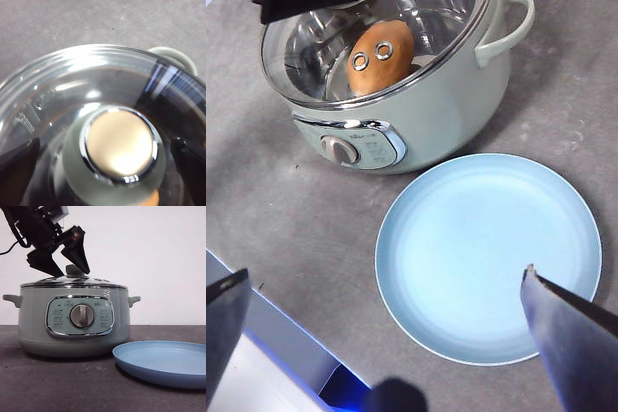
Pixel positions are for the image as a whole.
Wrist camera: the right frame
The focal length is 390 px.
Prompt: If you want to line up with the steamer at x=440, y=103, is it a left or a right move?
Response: right

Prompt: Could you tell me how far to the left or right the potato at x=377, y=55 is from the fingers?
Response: left: 0.4 inches

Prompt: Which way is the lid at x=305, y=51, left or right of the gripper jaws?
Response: left

